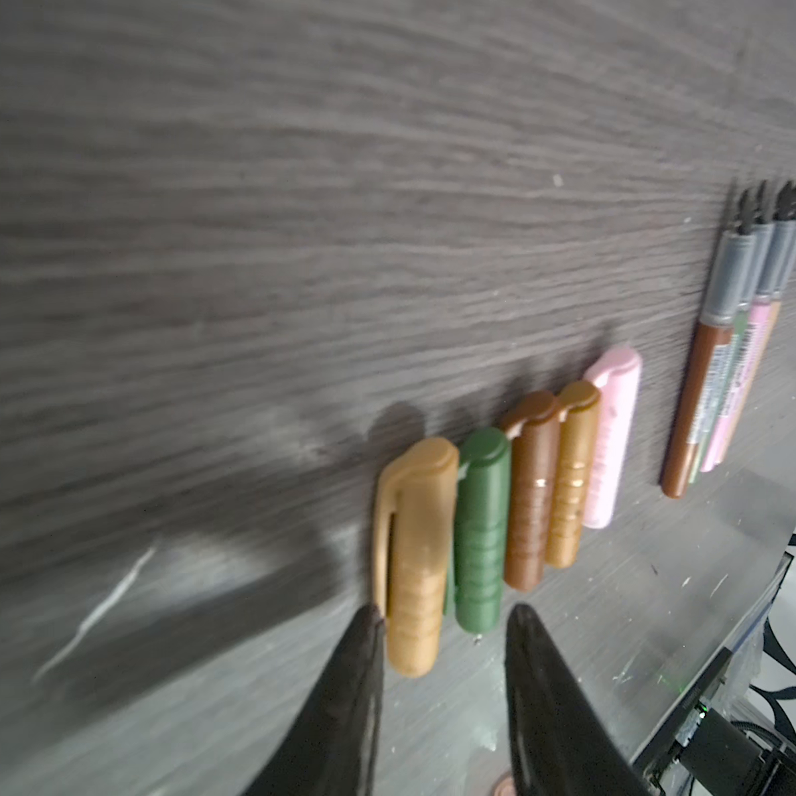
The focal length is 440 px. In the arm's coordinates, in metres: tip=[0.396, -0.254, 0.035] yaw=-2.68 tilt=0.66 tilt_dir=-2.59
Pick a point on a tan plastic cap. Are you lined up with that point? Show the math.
Tan plastic cap: at (412, 551)
Going straight down, the gripper lands at: (413, 607)
Offset right in the image ≈ 0.001 m
Offset up in the image ≈ 0.015 m
Image right, in the arm's axes = (cos(yaw), sin(yaw)) = (cos(-2.68), sin(-2.68)) = (-0.895, -0.445)
Image up, in the arm's axes = (-sin(yaw), cos(yaw)) = (0.445, -0.895)
Move = offset right × image right + offset up × image up = 0.001 × (-0.895, -0.445) + 0.015 × (0.445, -0.895) = (0.006, -0.014) m
New position = tip + move = (0.396, -0.254) + (0.006, -0.014) = (0.402, -0.268) m
Length of the move = √(0.006² + (-0.014)²) = 0.015 m
Lined up (within 0.02 m)? 0.015 < 0.02, so yes
